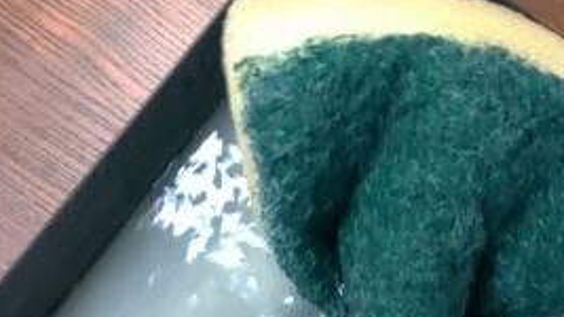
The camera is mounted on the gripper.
1. Is the separation between point (117, 203) and the camera under 62 centimetres?
A. Yes
B. No
A.
2. Is the separation between point (13, 193) and the camera under 60 centimetres?
A. Yes
B. No
A.
3. Is the separation between point (427, 66) and the camera under 4.3 centimetres?
A. No
B. Yes
A.
